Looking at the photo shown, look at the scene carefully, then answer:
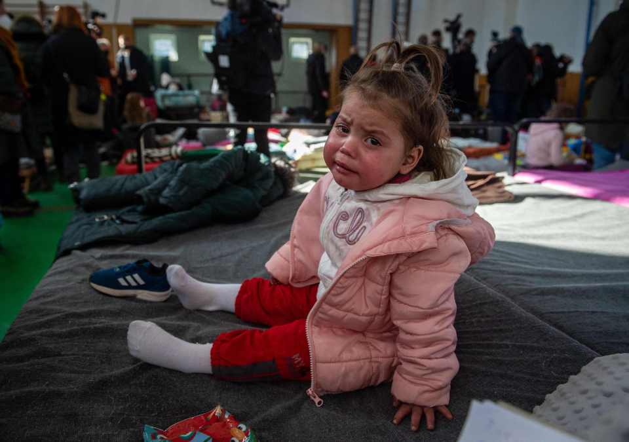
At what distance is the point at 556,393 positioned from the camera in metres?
0.91

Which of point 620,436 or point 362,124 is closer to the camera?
point 620,436

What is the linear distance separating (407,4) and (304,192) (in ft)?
29.2

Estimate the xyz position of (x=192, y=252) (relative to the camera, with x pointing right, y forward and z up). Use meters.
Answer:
(-0.49, 1.92, -0.13)

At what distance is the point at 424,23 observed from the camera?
405 inches

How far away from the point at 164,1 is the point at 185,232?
873 cm

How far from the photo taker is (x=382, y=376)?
1.07 meters

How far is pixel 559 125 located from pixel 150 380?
393 centimetres

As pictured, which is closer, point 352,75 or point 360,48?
point 352,75

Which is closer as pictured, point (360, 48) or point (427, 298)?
point (427, 298)

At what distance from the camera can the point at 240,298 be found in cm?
139

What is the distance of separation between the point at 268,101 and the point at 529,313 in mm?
2797

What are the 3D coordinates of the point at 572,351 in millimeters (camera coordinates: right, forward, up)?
(613, 1126, -309)

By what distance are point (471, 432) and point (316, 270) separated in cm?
96

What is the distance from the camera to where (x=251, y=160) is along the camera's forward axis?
8.22 feet

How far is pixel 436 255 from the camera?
99 cm

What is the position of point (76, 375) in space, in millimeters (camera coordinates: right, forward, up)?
(-545, 1090, -355)

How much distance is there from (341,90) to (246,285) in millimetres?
624

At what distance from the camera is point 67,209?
3.60m

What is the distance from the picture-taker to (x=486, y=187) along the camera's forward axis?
8.65 ft

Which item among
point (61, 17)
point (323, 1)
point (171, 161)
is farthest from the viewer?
point (323, 1)

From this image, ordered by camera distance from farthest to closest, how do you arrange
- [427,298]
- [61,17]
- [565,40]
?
[565,40] → [61,17] → [427,298]

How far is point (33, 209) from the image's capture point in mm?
3504
